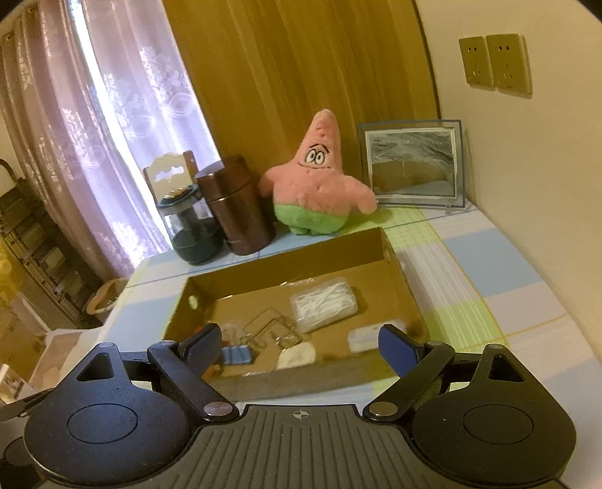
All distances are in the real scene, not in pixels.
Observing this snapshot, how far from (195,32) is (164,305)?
573 mm

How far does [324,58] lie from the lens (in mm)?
454

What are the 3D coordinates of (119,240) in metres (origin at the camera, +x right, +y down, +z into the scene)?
(-1.227, -0.135, 1.629)

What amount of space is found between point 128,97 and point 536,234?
68.60 inches

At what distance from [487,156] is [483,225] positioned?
0.417ft

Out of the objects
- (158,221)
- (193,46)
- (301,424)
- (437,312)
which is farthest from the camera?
(158,221)

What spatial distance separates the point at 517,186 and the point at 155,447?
489 mm

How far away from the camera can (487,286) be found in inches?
13.24

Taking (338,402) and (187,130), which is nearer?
(338,402)

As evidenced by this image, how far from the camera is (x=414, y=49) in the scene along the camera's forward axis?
1.404ft

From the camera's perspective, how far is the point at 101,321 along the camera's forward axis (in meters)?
1.570

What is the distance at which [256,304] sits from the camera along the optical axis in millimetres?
455

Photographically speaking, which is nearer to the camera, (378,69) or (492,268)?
(492,268)

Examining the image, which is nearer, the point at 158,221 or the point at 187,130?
the point at 187,130

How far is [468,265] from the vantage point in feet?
1.243

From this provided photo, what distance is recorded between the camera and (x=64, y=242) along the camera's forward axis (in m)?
1.620

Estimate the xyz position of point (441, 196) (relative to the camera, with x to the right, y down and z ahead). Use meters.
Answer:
(0.277, -0.127, 0.496)

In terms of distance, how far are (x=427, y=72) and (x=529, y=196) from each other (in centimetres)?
34.9

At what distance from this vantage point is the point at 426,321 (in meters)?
0.334

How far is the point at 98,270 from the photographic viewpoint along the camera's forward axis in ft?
5.923

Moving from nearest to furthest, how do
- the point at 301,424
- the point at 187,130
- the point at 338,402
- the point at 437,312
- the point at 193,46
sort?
the point at 301,424
the point at 338,402
the point at 437,312
the point at 193,46
the point at 187,130

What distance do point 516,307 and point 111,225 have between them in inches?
79.48

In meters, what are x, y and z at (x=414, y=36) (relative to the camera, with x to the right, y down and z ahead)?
(0.237, -0.466, 0.409)
